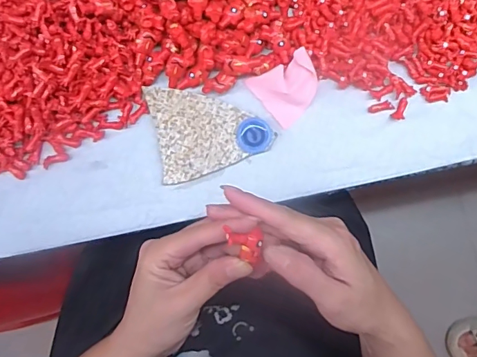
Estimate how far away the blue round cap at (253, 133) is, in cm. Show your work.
Edges: (235, 135), (276, 135)
Real span ≈ 3.4 cm
Span in the image = 276 - 235 = 41 px
Focal length ≈ 460 px
Distance = focal length * real span / span in the image = 460 * 3.4 / 41 = 38.1 cm
